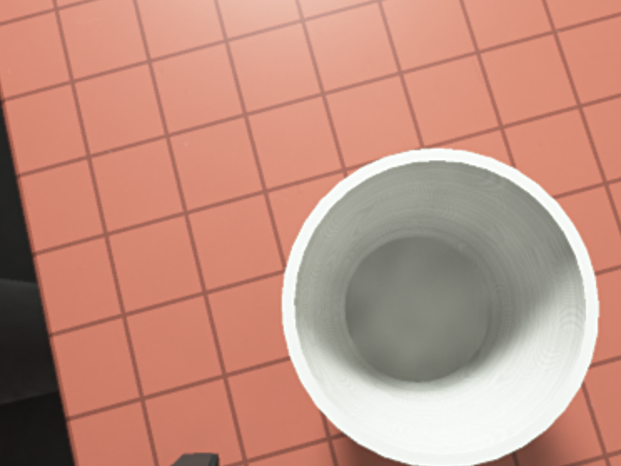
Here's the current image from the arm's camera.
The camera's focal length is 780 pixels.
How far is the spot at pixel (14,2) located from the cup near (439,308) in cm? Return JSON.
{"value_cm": 19}
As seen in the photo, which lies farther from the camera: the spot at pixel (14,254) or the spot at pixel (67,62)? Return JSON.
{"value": "spot at pixel (14,254)"}
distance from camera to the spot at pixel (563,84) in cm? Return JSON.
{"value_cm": 28}
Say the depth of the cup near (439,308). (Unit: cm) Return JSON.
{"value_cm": 27}
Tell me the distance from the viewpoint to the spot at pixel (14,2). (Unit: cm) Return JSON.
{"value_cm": 29}
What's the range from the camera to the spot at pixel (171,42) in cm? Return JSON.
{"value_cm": 29}
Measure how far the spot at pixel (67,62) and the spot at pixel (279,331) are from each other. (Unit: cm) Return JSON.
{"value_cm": 13}
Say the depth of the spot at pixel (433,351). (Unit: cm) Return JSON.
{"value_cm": 26}
